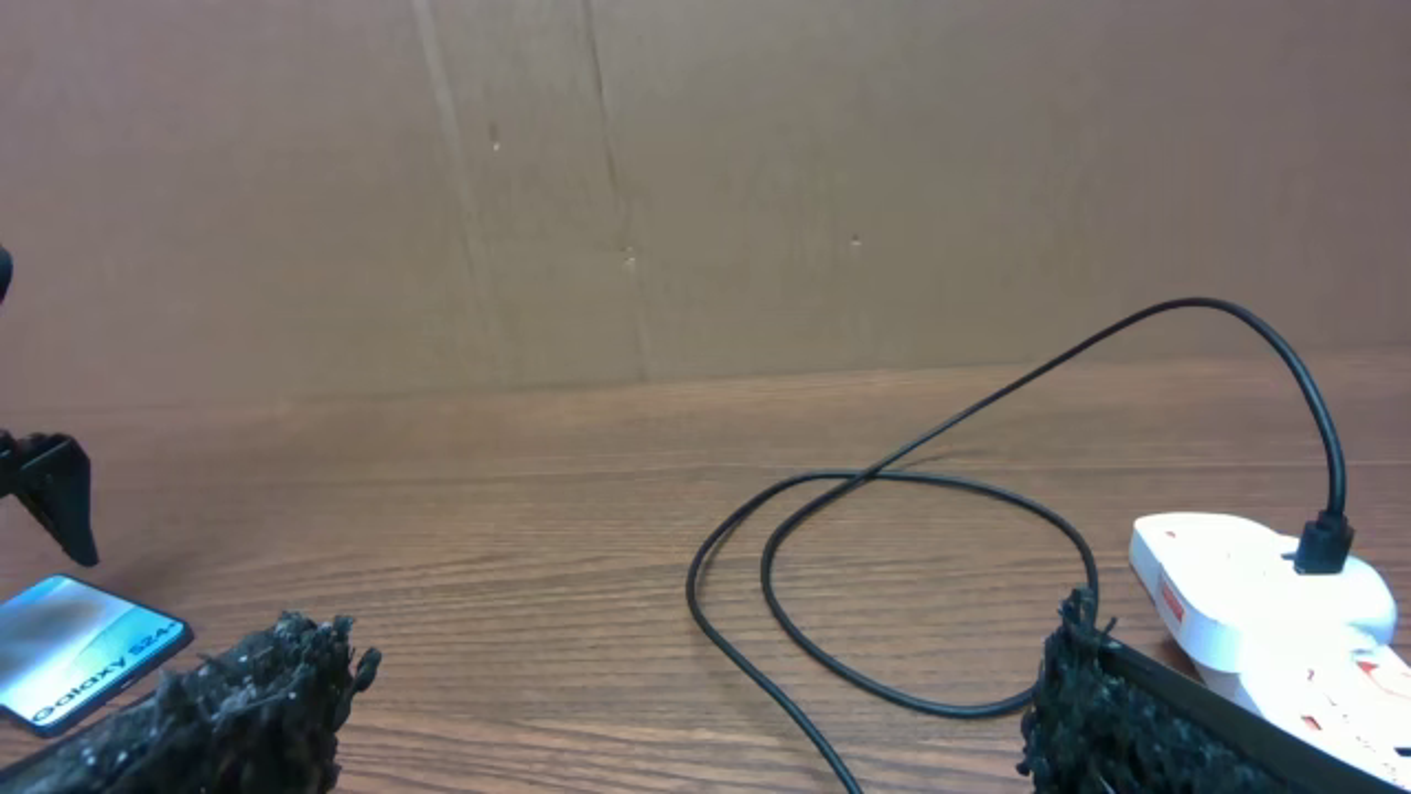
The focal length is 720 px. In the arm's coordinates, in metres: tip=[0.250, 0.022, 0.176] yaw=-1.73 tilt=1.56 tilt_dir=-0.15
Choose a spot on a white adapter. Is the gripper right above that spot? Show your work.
White adapter: at (1282, 631)
Spot straight below the gripper: below the image
Gap right in the image ≈ 0.200 m
Gap up in the image ≈ 0.132 m
Image right, in the arm's axes = (cos(yaw), sin(yaw)) = (cos(-1.73), sin(-1.73)) = (-0.159, -0.987)
Image up, in the arm's axes = (-sin(yaw), cos(yaw)) = (0.987, -0.159)
Move = gap right × image right + gap up × image up = 0.200 × (-0.159, -0.987) + 0.132 × (0.987, -0.159) = (0.098, -0.218) m
New position = tip + move = (0.250, 0.022) + (0.098, -0.218) = (0.348, -0.196) m
Distance to move = √(0.098² + (-0.218)²) = 0.239 m
Lined up (within 0.02 m)? 0.239 ≥ 0.02, so no
